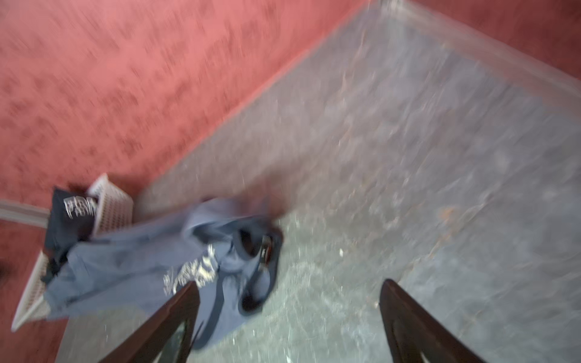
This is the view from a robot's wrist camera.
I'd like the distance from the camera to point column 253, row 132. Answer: 48.6 cm.
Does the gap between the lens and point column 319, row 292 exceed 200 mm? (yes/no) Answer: Yes.
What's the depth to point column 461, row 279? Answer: 20.0 cm.
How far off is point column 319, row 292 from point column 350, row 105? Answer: 28.6 cm.
